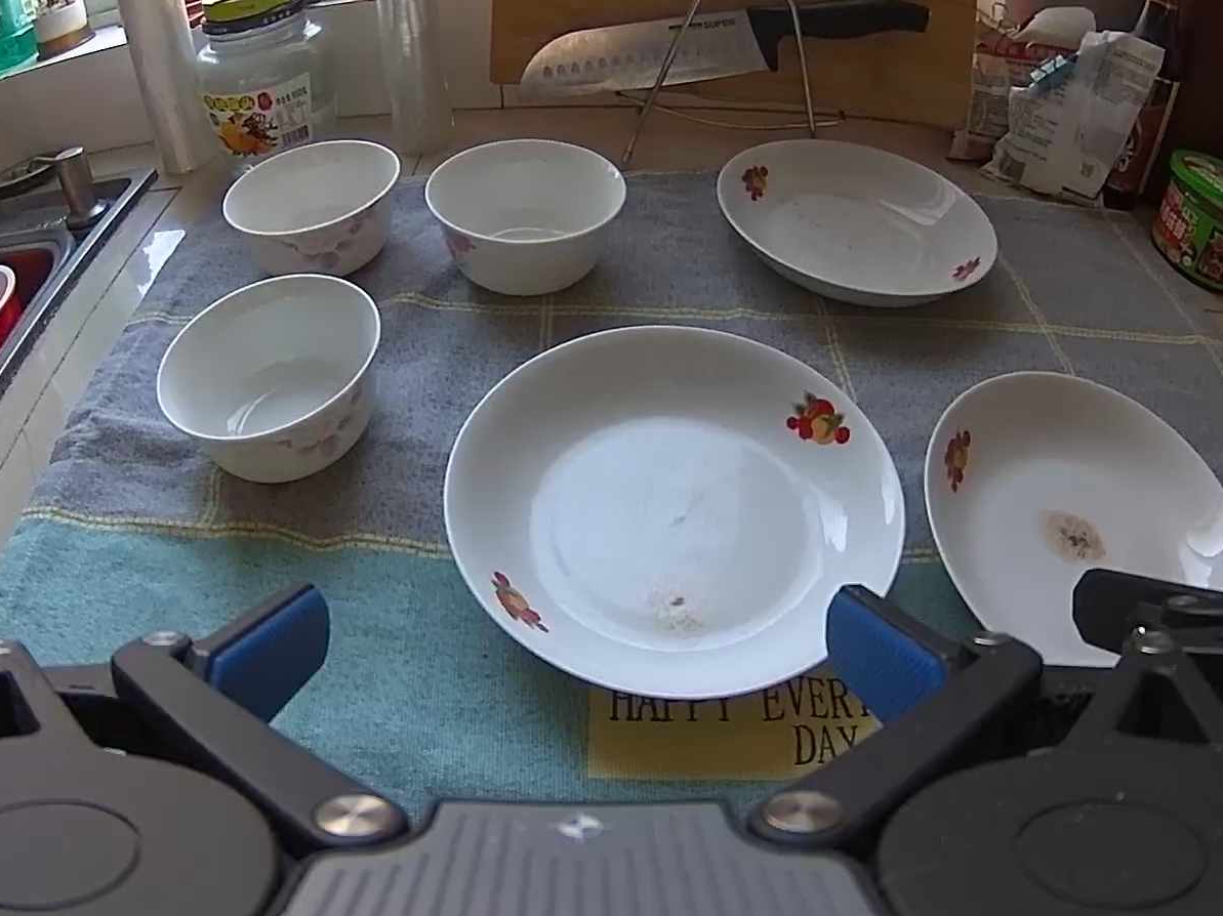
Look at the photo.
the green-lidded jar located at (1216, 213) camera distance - 16.3 in
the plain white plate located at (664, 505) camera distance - 12.7 in
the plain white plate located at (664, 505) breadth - 7.1 in
